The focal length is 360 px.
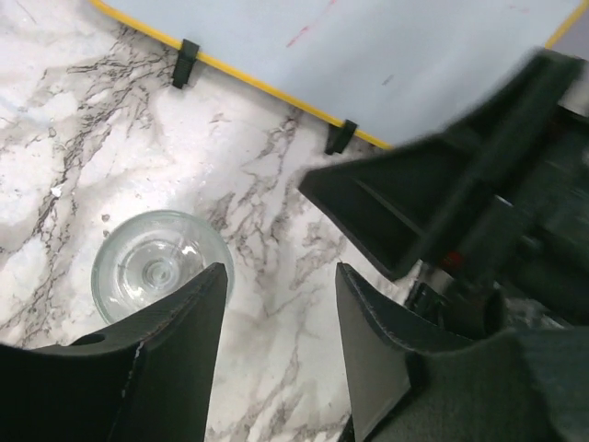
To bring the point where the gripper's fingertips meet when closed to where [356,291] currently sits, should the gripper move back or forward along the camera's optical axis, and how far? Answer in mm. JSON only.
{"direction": "back", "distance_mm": 40}

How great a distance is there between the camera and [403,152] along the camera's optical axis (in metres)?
0.160

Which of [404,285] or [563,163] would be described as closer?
[563,163]

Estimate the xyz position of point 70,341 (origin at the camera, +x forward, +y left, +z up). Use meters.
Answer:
(0.253, 0.161, -0.082)

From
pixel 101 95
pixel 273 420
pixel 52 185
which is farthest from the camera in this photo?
pixel 273 420

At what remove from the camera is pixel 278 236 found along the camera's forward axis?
0.327m

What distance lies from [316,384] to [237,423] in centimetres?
7.5

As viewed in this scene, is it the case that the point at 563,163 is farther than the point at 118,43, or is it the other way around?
the point at 118,43

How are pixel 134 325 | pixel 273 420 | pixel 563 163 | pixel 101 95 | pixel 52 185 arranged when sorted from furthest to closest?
pixel 273 420
pixel 101 95
pixel 52 185
pixel 563 163
pixel 134 325

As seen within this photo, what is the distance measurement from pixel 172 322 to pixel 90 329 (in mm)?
216

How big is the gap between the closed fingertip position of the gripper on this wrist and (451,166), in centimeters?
8.4

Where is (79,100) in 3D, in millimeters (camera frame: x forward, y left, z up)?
(273, 167, 95)

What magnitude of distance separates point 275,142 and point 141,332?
27.6 centimetres

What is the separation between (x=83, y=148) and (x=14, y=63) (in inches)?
2.93

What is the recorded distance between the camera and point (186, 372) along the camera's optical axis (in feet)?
0.307

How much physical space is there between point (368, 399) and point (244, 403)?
24.7 cm

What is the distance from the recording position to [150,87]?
29.6 centimetres

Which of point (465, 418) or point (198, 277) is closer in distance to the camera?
point (465, 418)

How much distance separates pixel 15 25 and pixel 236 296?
0.860ft

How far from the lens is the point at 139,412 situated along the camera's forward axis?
0.220ft

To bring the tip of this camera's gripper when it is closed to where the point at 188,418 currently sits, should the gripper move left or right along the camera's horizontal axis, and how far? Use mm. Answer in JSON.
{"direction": "left", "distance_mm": 23}

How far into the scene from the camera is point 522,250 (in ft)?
0.455

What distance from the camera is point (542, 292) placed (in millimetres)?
140

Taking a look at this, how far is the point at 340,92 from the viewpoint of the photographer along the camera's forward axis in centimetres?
31.6

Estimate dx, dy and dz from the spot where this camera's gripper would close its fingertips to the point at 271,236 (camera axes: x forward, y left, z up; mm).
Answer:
(175, 16, 9)

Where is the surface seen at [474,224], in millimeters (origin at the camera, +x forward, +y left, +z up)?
(144, -71, 1)

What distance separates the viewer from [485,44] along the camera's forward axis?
0.292 m
